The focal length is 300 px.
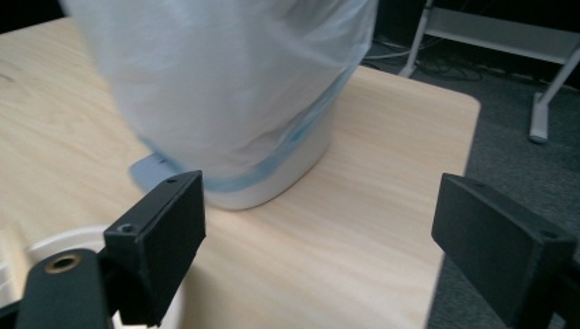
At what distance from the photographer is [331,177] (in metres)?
0.31

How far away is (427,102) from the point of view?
426 mm

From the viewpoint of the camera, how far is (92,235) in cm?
20.7

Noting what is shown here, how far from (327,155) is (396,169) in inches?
2.98

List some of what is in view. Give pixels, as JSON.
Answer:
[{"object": "bagged cooker", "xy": [233, 82]}]

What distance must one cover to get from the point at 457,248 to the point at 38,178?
0.37 m

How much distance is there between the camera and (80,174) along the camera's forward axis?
0.30m

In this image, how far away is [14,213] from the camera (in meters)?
0.27

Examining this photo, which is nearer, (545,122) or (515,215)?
(515,215)

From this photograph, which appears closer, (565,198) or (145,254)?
(145,254)

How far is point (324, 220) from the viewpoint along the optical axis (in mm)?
272

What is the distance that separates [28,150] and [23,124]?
0.199 ft

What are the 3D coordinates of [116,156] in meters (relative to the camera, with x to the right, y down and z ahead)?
(-0.190, -0.008, 0.326)

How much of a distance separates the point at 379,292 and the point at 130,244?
20.8 centimetres

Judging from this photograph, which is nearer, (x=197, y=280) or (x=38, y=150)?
(x=197, y=280)

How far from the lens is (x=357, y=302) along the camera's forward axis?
21.9 cm

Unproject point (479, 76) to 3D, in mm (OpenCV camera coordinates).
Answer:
(1266, -588, 1969)

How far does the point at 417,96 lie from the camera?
438mm
